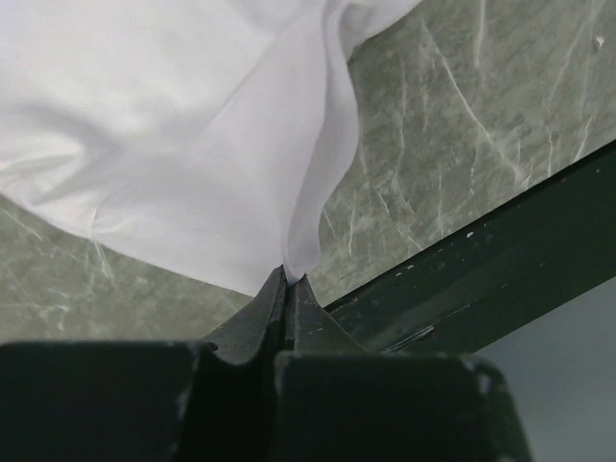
Operator: distance from pixel x=560, y=213 to pixel x=36, y=15?
a) 30.7in b) 64.1in c) 14.7in
Robot: c
Operator: please estimate depth for pixel x=558, y=61
a) 9.7in b) 15.2in c) 6.1in d) 3.9in
Robot: a
Operator: Checking: how far is pixel x=560, y=213 from my camera right now?
a) 43.4in b) 11.6in c) 83.9in d) 22.4in
Robot: b
Operator: What's the depth of pixel x=184, y=288 in this frame?
a) 11.4in b) 6.9in c) 4.2in d) 18.8in
Robot: a
Operator: Which is further off, pixel x=335, y=23 or pixel x=82, y=307?
a) pixel x=335, y=23 b) pixel x=82, y=307
Robot: b
Operator: Pixel x=36, y=15 vs pixel x=470, y=50: is the first one nearer the camera?
a) Yes b) No
Robot: a
